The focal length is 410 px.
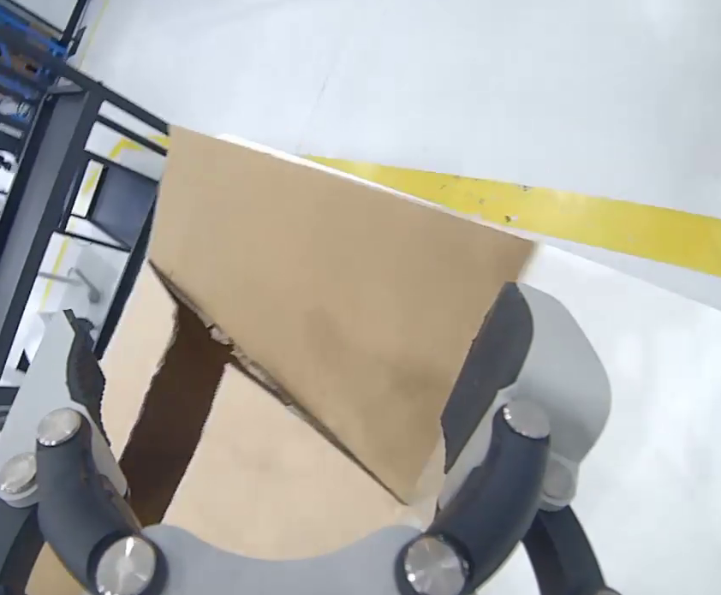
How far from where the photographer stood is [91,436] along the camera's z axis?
7.3cm

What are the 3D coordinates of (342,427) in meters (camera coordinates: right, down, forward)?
(-0.009, 0.065, 0.209)

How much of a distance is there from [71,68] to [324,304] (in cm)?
64.7

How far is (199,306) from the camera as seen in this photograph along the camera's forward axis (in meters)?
0.292

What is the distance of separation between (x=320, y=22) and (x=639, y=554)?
5.562 feet

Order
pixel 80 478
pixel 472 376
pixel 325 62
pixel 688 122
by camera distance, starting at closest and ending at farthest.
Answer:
pixel 80 478
pixel 472 376
pixel 688 122
pixel 325 62

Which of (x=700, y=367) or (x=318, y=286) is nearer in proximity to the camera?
(x=318, y=286)

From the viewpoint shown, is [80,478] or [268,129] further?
[268,129]

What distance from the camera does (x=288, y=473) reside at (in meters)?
0.224

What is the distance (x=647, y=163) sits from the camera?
2.760 feet

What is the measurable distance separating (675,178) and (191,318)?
90.9 centimetres

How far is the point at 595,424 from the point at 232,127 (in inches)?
70.48

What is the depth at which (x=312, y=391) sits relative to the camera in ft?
0.725

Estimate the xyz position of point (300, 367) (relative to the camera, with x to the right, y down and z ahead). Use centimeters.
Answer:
(-3.2, 4.0, 22.6)

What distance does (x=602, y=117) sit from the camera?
90.0 cm

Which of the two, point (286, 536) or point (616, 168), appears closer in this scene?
point (286, 536)

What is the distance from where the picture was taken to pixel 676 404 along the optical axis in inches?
10.63

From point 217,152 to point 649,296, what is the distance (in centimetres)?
30.4

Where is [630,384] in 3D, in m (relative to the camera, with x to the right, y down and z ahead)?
(0.170, 0.056, 0.285)

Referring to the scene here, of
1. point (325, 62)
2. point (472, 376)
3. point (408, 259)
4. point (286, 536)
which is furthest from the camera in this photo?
point (325, 62)

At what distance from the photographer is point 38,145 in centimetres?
76.8

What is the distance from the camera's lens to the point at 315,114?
1377 mm

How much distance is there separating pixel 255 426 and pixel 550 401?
0.191 meters
